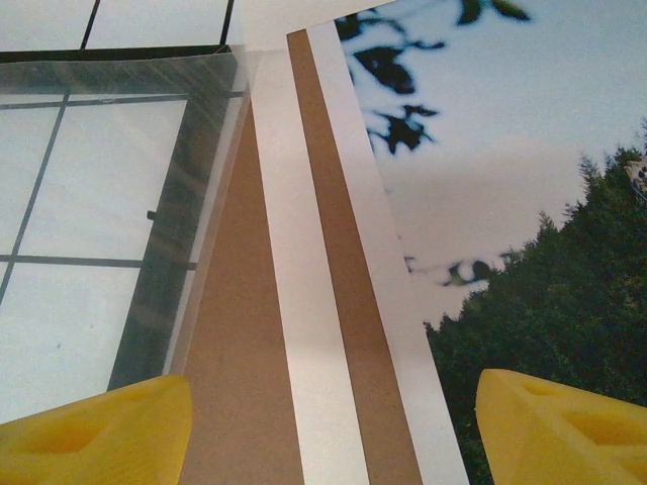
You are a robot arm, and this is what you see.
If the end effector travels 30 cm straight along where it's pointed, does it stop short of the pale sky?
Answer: no
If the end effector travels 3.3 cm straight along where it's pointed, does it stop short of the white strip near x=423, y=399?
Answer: yes
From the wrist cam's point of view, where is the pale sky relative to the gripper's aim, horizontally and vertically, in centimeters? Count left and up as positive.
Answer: [-9.9, 5.4]
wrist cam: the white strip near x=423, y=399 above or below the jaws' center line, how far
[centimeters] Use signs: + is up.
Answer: -5.1
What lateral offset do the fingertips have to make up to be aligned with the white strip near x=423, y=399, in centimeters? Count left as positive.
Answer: -3.7
